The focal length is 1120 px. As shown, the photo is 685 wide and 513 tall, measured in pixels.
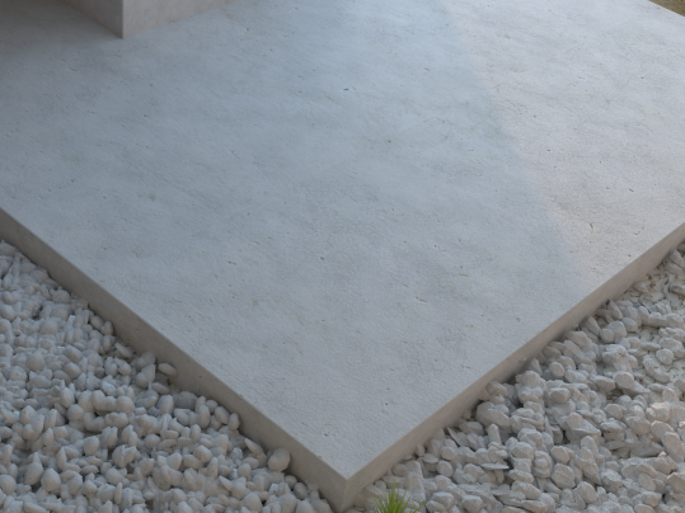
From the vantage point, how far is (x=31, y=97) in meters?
3.13

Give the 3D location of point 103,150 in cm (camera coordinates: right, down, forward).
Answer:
(-63, -28, 297)

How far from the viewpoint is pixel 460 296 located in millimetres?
2672

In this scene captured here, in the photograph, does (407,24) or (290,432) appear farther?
(407,24)

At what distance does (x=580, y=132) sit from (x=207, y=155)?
1.13 m

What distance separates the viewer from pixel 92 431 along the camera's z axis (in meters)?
2.33

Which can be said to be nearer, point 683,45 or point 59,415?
point 59,415

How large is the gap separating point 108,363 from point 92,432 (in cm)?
19

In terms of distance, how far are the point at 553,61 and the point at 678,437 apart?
64.2 inches

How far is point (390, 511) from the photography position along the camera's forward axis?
2140 millimetres

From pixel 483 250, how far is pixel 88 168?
40.6 inches

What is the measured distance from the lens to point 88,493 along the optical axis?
2152 mm

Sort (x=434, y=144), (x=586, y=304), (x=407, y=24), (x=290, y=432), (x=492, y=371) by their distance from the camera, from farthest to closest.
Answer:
(x=407, y=24), (x=434, y=144), (x=586, y=304), (x=492, y=371), (x=290, y=432)

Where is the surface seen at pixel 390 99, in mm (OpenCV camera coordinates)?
(145, -468, 3375)

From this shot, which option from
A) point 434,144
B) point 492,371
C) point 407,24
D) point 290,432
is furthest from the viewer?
point 407,24

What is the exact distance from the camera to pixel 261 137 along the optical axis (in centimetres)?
312

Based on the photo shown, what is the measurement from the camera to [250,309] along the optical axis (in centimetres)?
254

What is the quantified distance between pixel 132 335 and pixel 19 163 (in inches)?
25.4

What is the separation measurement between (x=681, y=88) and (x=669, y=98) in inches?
4.0

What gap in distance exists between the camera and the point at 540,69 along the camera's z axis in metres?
3.66

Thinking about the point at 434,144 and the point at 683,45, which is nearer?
the point at 434,144

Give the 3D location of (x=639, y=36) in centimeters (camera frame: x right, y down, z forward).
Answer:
(104, -77, 396)

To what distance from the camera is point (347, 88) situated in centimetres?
340
